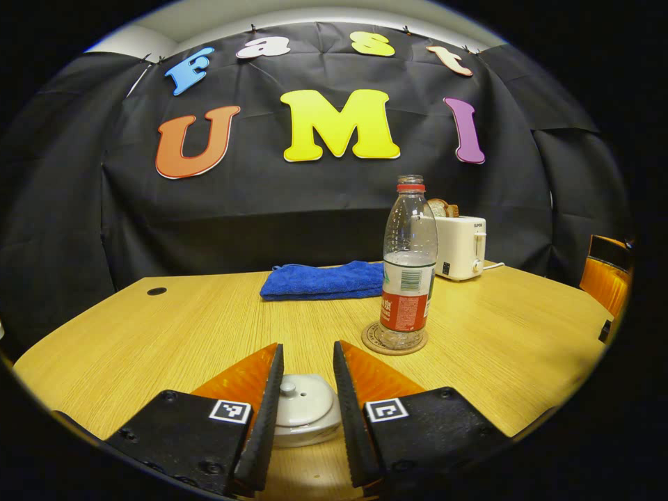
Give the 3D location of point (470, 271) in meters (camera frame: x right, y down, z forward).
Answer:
(0.315, 0.053, 0.442)

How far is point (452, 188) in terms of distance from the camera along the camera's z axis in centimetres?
63.1

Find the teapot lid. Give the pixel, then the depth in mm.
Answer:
(303,402), 89 mm

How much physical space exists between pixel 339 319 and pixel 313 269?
0.191 m

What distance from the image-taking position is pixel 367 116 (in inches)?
21.96

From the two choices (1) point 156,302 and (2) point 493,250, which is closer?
(1) point 156,302

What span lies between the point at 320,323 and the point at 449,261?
1.077 feet

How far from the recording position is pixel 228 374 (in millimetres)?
90

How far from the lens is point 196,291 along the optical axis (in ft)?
1.401

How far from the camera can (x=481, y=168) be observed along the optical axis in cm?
61.8

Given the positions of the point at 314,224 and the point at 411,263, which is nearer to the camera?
the point at 411,263

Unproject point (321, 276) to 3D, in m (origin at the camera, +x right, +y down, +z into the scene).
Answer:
(-0.026, 0.062, 0.458)

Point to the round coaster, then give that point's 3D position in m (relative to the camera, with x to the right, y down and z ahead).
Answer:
[394, 350], at (0.076, 0.134, 0.235)

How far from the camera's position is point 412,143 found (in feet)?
1.928

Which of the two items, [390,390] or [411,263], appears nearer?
[390,390]

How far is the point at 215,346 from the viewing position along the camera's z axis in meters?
0.233

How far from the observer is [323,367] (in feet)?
0.701

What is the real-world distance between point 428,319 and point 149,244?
2.525 ft

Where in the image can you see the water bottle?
(409, 268)

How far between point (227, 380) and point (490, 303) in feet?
1.391
